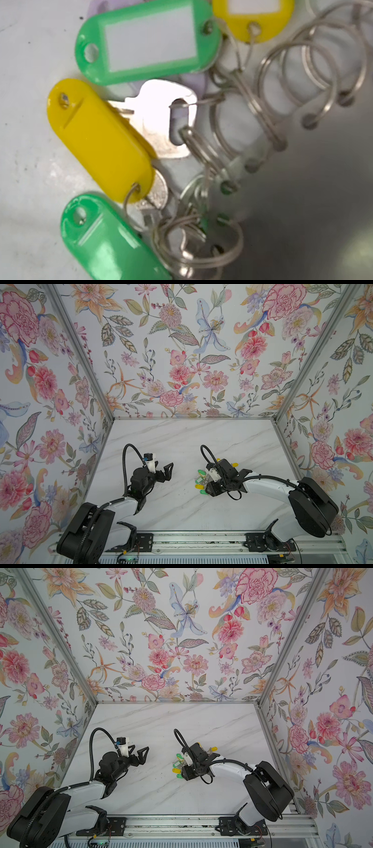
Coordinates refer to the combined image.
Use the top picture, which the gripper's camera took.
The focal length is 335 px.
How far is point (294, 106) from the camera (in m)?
0.099
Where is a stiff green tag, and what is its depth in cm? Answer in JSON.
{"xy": [115, 256], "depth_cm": 11.4}
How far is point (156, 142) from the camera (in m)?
0.112
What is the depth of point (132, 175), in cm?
11.3
